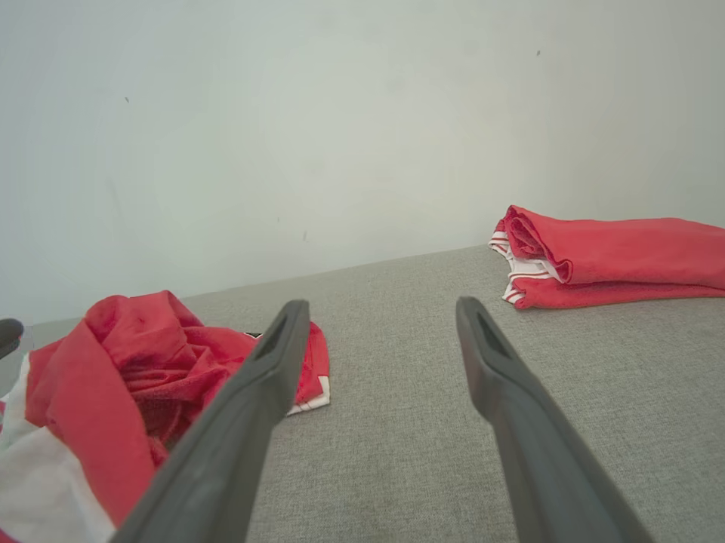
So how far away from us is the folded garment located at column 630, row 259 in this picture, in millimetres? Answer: I'd say 278mm.
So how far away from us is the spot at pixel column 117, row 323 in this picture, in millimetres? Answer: I'd say 237mm.
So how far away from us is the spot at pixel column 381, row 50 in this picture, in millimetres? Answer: I'd say 516mm.
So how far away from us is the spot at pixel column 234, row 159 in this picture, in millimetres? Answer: I'd say 583mm.
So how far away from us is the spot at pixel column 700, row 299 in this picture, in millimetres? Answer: I'd say 263mm.
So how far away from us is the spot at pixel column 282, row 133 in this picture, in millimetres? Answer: I'd say 564mm.
